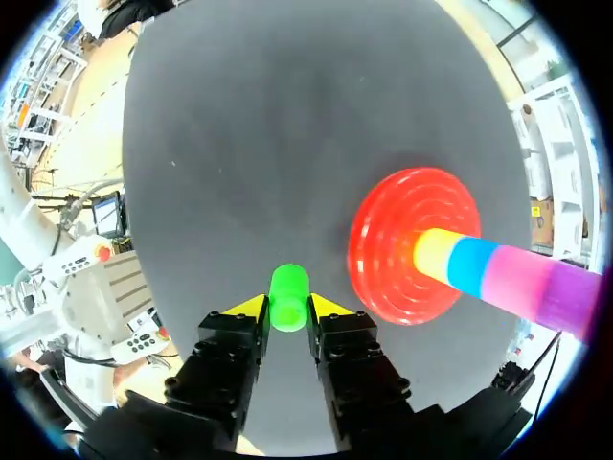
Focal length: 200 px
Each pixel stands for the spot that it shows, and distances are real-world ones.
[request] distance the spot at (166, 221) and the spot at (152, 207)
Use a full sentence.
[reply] Going straight from the spot at (166, 221) to the spot at (152, 207) covers 2.8 centimeters.
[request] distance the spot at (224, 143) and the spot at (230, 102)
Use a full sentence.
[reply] Going straight from the spot at (224, 143) to the spot at (230, 102) covers 5.0 centimeters.
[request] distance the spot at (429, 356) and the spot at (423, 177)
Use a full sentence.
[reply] Going straight from the spot at (429, 356) to the spot at (423, 177) covers 25.7 centimeters.
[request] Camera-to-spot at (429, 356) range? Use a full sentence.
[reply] The spot at (429, 356) has a depth from the camera of 20.2 centimeters.
